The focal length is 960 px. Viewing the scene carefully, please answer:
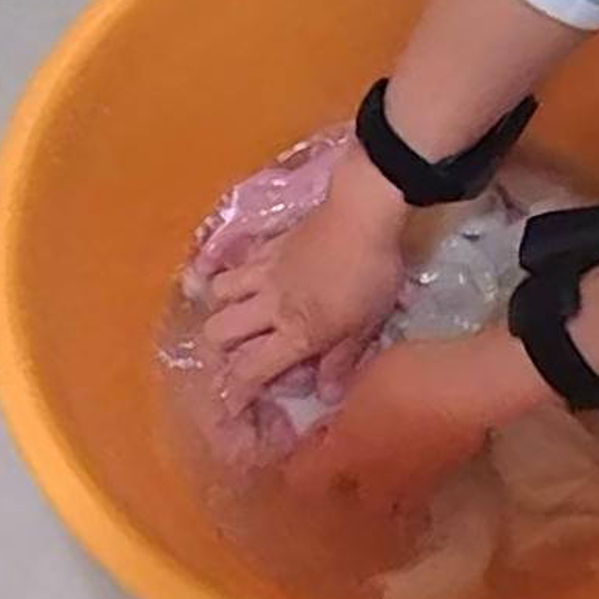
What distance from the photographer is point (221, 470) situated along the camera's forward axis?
0.53 metres

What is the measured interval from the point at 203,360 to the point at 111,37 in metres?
0.19

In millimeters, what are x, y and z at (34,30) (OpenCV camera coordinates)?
(-189, -195, 718)

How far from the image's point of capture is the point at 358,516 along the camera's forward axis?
0.50 metres

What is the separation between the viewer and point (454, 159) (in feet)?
1.45

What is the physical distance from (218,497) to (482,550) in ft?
0.47

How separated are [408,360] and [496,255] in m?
0.14

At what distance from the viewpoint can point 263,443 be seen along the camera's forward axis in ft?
1.75

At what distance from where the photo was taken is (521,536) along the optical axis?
19.42 inches

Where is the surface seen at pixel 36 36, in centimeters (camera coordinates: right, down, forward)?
(-18.7, -19.0, 71.6)

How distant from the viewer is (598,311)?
0.36 m

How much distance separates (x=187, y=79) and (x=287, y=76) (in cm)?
7.8

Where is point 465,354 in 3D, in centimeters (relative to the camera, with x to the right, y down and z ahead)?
(7.5, 2.5, 42.2)

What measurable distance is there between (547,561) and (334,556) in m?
0.11

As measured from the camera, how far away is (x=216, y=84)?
1.670 ft

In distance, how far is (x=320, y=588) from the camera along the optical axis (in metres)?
0.49

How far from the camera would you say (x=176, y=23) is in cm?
46.0
